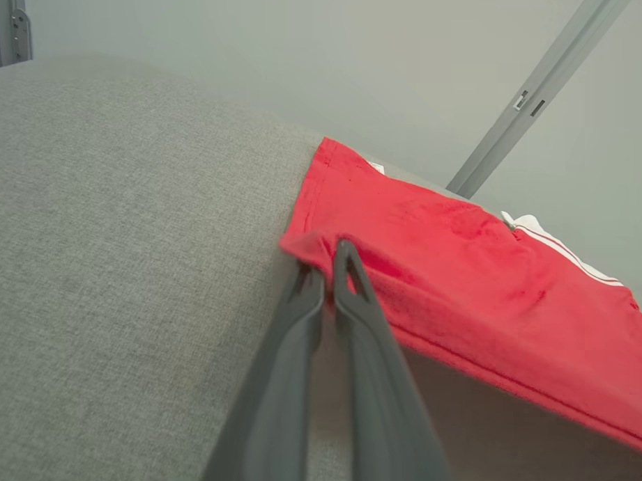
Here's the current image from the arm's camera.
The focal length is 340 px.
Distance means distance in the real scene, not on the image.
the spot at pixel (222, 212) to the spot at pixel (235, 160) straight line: 7.3 cm.
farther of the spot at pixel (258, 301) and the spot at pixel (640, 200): The spot at pixel (640, 200).
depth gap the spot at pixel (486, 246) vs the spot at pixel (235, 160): 5.1 cm.
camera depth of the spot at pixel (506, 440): 19.8 cm.
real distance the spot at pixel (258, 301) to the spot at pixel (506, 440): 16.6 cm.
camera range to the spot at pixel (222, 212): 23.5 cm.
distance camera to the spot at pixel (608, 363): 26.4 cm.
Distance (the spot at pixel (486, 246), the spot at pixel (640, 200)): 71.0 cm.
